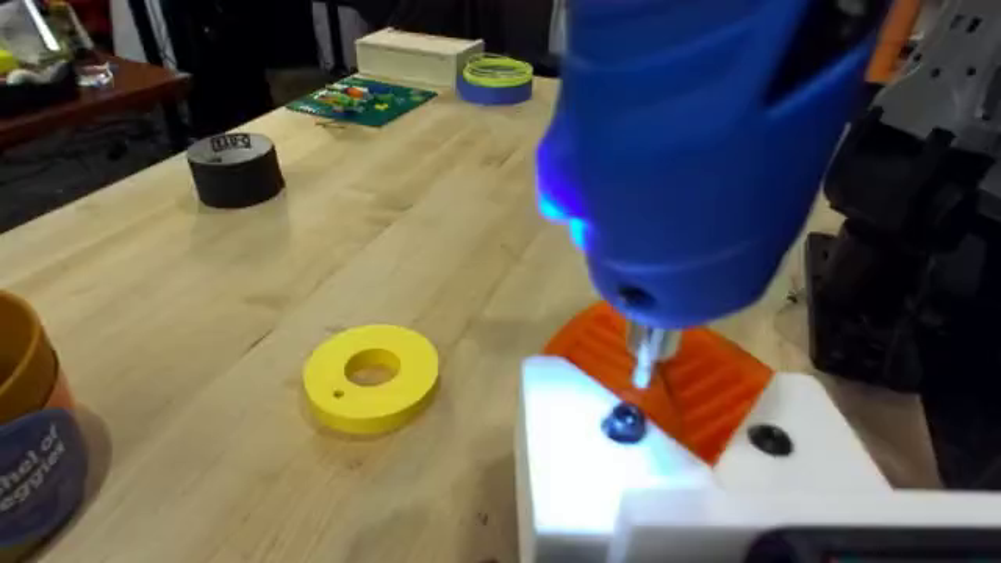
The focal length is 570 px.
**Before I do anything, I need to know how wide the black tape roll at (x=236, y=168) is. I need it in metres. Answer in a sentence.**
The real-world width of the black tape roll at (x=236, y=168) is close to 0.082 metres.

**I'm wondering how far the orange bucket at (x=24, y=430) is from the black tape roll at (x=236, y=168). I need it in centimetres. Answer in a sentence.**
distance from the black tape roll at (x=236, y=168) to the orange bucket at (x=24, y=430) is roughly 36.4 centimetres

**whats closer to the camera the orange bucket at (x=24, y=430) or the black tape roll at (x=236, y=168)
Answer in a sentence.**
Out of the orange bucket at (x=24, y=430) and the black tape roll at (x=236, y=168), closest to the camera is the orange bucket.

